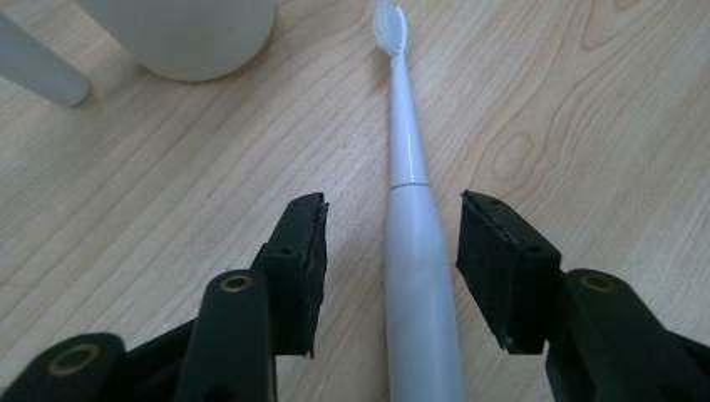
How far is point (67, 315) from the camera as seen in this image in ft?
0.47

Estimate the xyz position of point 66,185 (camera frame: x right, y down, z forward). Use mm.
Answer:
(-124, -7, 154)

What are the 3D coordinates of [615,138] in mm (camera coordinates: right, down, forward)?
(114, -28, 158)

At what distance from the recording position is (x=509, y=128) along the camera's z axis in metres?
0.16

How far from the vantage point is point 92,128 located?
0.16m

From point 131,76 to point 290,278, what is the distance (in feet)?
0.49

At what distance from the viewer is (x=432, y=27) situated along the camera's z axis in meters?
0.17

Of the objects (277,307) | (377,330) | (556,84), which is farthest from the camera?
(556,84)

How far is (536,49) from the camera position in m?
0.17

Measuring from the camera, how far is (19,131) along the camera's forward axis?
160 mm

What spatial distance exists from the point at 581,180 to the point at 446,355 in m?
0.10

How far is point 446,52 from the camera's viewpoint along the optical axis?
0.549 feet

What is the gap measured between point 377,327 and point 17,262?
5.87 inches

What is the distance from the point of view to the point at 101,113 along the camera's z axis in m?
0.16

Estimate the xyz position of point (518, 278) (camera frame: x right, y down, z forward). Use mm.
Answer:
(33, 16, 74)

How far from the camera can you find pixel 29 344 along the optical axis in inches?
5.56

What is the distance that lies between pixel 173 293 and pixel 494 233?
12.5 centimetres

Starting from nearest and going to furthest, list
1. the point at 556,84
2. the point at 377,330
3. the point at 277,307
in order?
the point at 277,307 < the point at 377,330 < the point at 556,84

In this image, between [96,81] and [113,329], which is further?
[96,81]

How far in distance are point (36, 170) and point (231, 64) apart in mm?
96

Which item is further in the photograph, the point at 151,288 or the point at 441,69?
the point at 441,69

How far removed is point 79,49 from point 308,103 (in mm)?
112

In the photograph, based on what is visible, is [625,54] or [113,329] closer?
[113,329]
